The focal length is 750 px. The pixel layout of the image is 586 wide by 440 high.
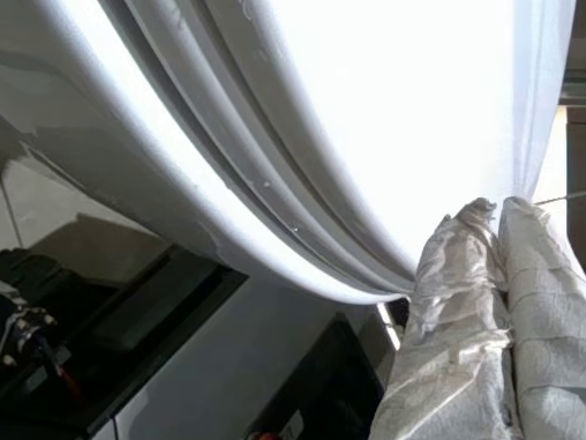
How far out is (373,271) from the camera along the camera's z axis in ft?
0.749

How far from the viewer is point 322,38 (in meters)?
0.167

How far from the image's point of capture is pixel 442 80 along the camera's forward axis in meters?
0.226

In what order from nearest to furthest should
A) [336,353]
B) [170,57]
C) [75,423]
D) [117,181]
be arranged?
1. [170,57]
2. [117,181]
3. [75,423]
4. [336,353]

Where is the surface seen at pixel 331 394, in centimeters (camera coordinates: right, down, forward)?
(3.2, 13.8, 59.0)

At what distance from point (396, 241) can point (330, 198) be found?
29 millimetres

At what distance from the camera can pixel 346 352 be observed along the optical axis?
0.595m

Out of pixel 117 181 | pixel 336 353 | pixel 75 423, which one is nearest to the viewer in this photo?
pixel 117 181

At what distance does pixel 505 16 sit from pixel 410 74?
0.084 meters

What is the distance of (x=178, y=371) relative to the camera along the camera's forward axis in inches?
17.16

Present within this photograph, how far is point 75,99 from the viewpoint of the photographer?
171 millimetres

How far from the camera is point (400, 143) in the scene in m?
0.205

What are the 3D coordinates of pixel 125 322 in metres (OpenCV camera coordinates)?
(-0.095, 0.061, 0.457)

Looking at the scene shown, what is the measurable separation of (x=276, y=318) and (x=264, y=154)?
1.111ft

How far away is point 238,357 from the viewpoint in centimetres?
47.7

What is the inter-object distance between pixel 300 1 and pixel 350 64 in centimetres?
2.4

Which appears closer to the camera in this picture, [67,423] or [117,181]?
[117,181]

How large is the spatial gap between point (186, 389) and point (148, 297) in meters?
0.065

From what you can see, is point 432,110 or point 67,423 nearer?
point 432,110

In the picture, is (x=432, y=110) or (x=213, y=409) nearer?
(x=432, y=110)

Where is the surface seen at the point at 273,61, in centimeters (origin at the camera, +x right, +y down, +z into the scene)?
(-0.3, -3.2, 15.7)

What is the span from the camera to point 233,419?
1.573 ft

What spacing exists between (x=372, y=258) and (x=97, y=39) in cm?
9.9
